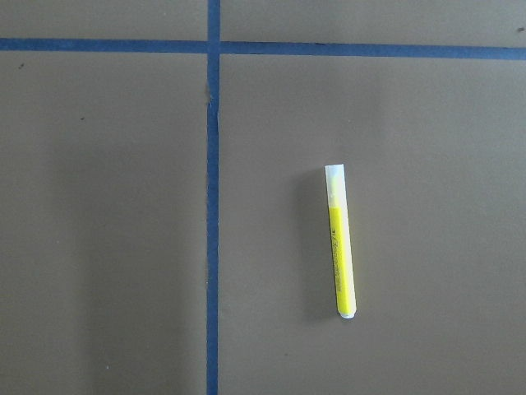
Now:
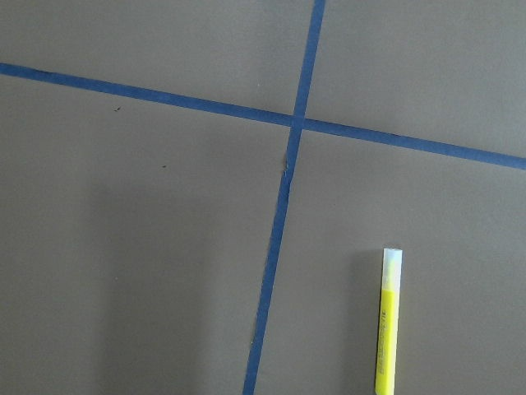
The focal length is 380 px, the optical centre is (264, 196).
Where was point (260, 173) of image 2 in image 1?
[184, 108]
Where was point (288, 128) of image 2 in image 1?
[205, 56]
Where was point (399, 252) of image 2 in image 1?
[341, 167]
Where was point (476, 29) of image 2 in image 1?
out of view
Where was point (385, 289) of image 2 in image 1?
[331, 206]
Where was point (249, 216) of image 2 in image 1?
[181, 155]
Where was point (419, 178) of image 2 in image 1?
[352, 86]
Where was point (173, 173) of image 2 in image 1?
[92, 124]
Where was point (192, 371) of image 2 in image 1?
[153, 320]
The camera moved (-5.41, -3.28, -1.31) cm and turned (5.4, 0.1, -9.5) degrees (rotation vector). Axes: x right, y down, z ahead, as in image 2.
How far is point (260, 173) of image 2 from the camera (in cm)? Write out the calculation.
In image 1: (184, 108)
Lens distortion: small
Without the rotation = (184, 108) rotated by (-5.4, -0.1, 9.5) degrees = (197, 133)
Shift in x = 197 - 260 = -63 px
Pixels from centre = 197 - 264 = -67 px
Depth = (focal length × move right - pixels from centre × move ahead) / shift = (380 × (-5.41) - (-67) × (-1.31)) / (-63) = (-2055.8 - 87.77) / (-63) = -2143.57 / (-63) = 34.0 cm
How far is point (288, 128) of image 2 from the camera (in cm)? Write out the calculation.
In image 1: (205, 56)
Lens distortion: small
Without the rotation = (205, 56) rotated by (-5.4, -0.1, 9.5) degrees = (226, 88)
Shift in x = 226 - 288 = -62 px
Pixels from centre = 226 - 264 = -38 px
Depth = (focal length × move right - pixels from centre × move ahead) / shift = (380 × (-5.41) - (-38) × (-1.31)) / (-62) = (-2055.8 - 49.78) / (-62) = -2105.58 / (-62) = 34.0 cm
